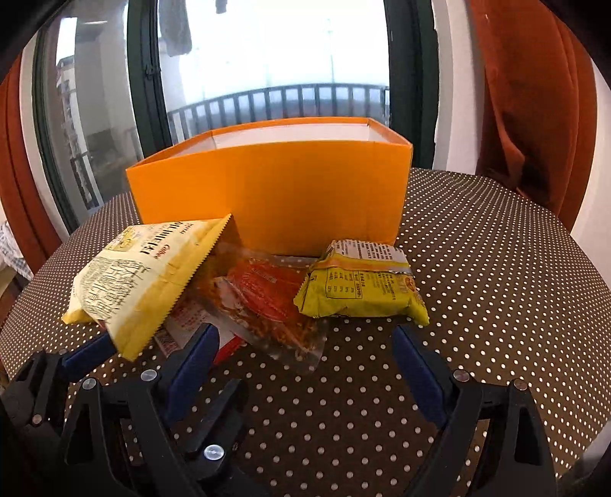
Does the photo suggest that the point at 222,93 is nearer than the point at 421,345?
No

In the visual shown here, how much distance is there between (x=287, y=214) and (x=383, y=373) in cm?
15.7

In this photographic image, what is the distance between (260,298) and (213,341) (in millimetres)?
57

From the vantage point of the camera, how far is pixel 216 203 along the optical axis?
0.209m

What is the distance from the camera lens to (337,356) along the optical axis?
0.509 ft

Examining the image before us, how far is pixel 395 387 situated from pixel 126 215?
1.785 feet

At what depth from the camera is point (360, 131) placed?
0.353 meters

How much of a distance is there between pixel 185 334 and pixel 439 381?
0.170m

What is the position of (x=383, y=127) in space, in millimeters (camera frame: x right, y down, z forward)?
(104, -176, 261)

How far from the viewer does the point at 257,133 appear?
0.374 meters

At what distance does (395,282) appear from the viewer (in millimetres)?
167

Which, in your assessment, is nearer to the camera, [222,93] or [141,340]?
[141,340]

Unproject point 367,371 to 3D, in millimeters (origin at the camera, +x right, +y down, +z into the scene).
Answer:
(43, 75, 144)

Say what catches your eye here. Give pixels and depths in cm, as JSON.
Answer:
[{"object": "balcony railing", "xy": [279, 101], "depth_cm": 167.3}, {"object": "small yellow packet", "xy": [363, 287], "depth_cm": 16.2}, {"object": "brown worktop", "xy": [477, 268], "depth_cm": 21.0}, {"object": "open orange box", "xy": [275, 191], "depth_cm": 20.1}]

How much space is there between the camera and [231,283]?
16.0cm

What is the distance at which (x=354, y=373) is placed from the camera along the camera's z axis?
14.3 cm

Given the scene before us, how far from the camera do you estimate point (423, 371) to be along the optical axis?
0.075m

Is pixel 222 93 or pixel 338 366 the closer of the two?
pixel 338 366
